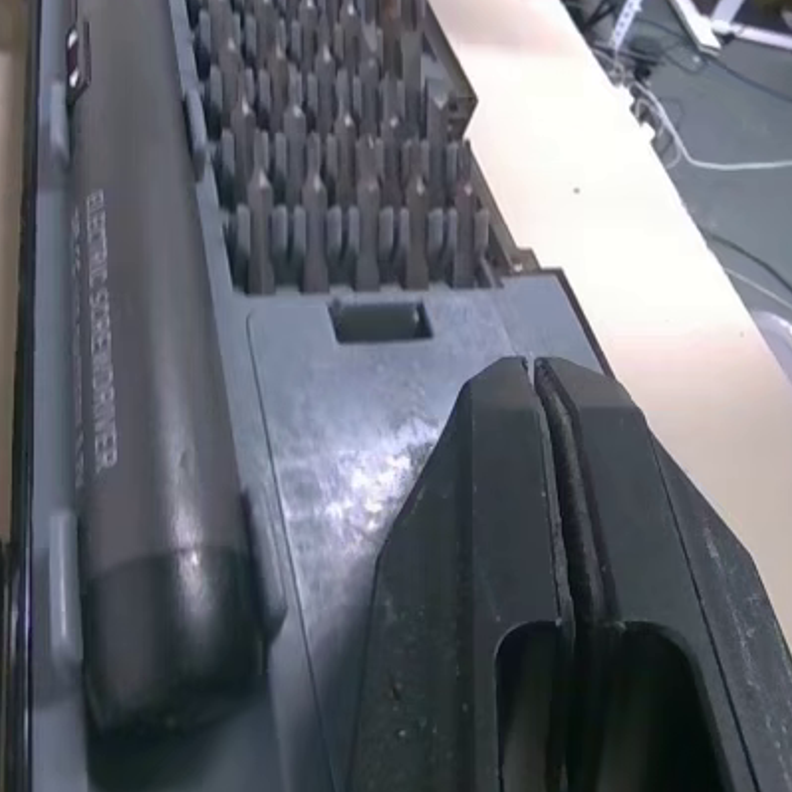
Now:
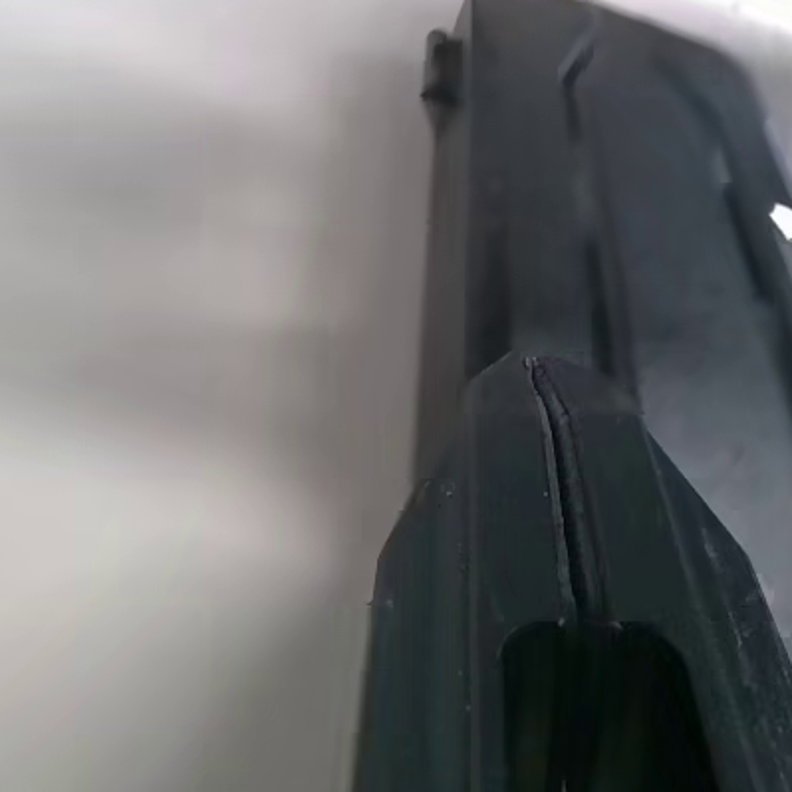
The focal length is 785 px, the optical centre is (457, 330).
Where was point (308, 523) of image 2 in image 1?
out of view
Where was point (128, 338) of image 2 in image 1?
out of view
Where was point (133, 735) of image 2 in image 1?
out of view
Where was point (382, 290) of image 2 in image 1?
out of view
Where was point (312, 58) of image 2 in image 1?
out of view
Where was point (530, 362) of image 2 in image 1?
on the gripper
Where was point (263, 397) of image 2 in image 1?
out of view
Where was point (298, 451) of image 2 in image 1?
out of view
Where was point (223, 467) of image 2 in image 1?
out of view
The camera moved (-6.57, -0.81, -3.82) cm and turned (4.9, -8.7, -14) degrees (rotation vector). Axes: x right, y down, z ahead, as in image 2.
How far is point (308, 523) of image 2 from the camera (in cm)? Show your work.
In image 1: out of view, so can't triangulate
Estimated depth ≈ 10.7 cm
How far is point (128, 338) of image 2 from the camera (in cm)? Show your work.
In image 1: out of view, so can't triangulate
Estimated depth ≈ 11.5 cm
